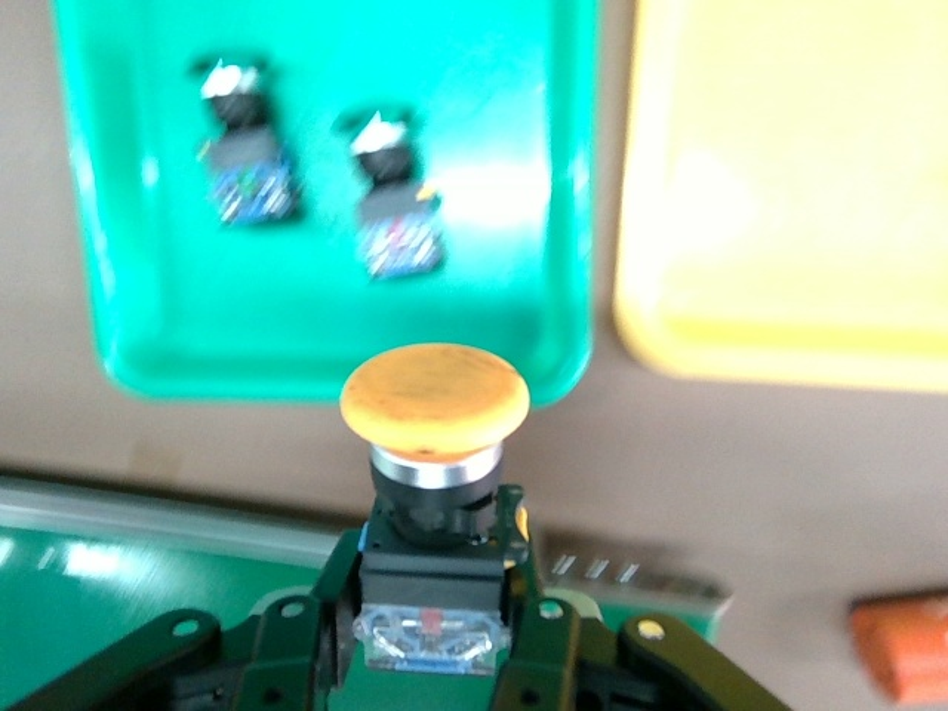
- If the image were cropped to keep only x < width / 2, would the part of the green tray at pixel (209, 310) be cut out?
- no
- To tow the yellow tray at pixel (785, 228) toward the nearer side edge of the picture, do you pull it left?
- no
